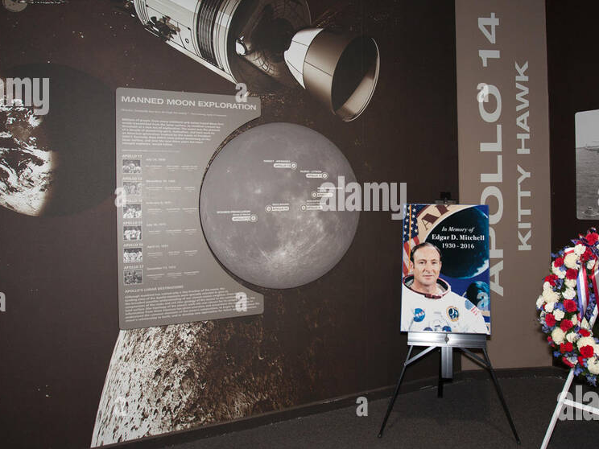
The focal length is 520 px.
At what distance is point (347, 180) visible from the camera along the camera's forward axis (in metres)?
3.91

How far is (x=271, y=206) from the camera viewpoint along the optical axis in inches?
145

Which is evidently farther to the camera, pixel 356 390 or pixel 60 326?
pixel 356 390

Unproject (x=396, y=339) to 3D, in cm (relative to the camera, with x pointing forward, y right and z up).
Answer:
(407, 78, -91)

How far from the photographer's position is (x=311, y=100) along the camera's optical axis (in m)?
3.80

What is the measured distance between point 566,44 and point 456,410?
3103 mm

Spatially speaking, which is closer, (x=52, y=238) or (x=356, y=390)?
(x=52, y=238)

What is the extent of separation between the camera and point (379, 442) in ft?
10.8

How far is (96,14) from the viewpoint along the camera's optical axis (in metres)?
3.29

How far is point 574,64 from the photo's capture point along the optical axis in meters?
4.11

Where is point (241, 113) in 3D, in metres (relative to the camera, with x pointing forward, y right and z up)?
(3.59, -0.37, 0.74)

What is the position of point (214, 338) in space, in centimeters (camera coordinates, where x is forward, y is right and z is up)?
(351, -54, -75)

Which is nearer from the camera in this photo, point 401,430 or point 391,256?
point 401,430

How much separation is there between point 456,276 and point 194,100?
6.81 feet

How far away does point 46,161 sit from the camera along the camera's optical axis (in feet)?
10.4

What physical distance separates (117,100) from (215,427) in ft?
7.06

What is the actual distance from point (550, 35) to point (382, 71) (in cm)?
159

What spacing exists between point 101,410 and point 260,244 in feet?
4.55

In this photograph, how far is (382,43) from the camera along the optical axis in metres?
4.04

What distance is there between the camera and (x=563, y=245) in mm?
4233

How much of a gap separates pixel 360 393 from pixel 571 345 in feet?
5.77
